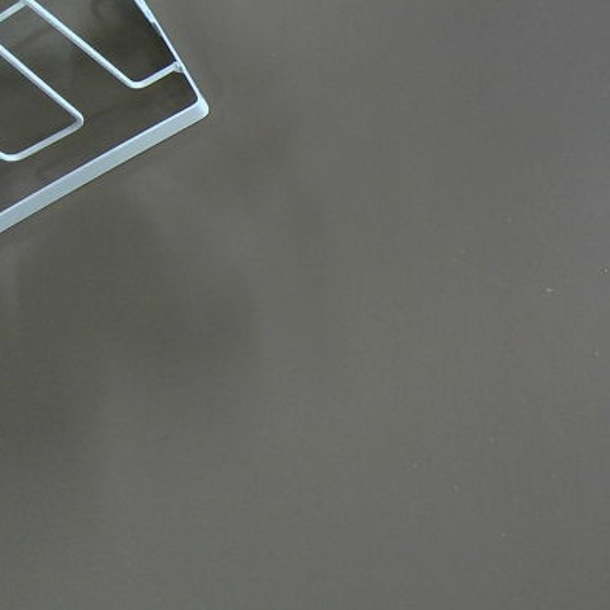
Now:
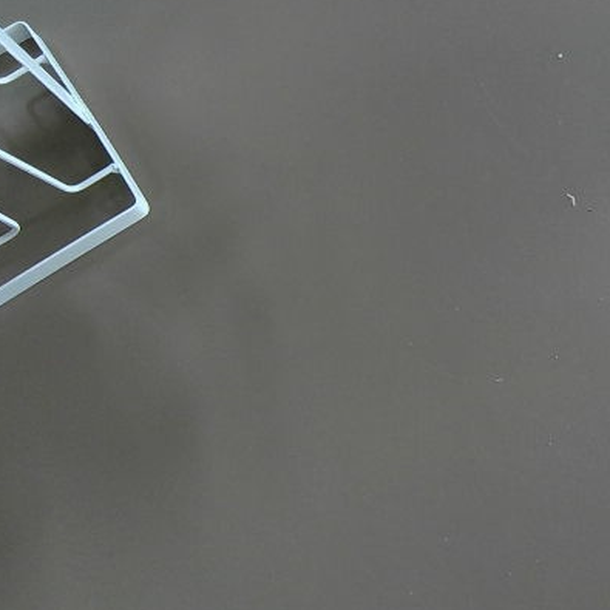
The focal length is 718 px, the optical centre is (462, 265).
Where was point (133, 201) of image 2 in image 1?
[194, 100]
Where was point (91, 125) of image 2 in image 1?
[155, 25]
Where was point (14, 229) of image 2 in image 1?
[79, 121]
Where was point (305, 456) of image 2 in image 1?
[355, 353]
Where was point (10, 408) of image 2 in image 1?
[70, 294]
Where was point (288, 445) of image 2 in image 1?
[339, 342]
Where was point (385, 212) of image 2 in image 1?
[440, 122]
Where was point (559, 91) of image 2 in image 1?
out of view
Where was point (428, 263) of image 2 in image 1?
[482, 174]
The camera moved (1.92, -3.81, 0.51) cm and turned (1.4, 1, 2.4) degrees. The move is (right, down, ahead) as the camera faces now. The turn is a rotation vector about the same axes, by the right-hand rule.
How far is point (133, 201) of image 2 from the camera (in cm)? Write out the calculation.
Same point in image 1: (194, 100)
Lens distortion: small
With the camera's turn undone = (194, 100) rotated by (-1.4, -1, -2.4) degrees = (175, 129)
Shift in y = 129 − 201 = -72 px
Pixels from centre = 129 − 265 = -136 px
Depth = (focal length × move down − pixels from centre × move ahead) / shift = (718 × (-3.81) − (-136) × 0.51) / (-72) = (-2735.58 − (-69.36)) / (-72) = -2666.22 / (-72) = 37.0 cm
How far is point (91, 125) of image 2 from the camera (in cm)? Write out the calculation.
Same point in image 1: (155, 25)
Lens distortion: small
With the camera's turn undone = (155, 25) rotated by (-1.4, -1, -2.4) degrees = (133, 56)
Shift in y = 56 − 125 = -69 px
Pixels from centre = 56 − 265 = -209 px
Depth = (focal length × move down − pixels from centre × move ahead) / shift = (718 × (-3.81) − (-209) × 0.51) / (-69) = (-2735.58 − (-106.59)) / (-69) = -2628.99 / (-69) = 38.1 cm
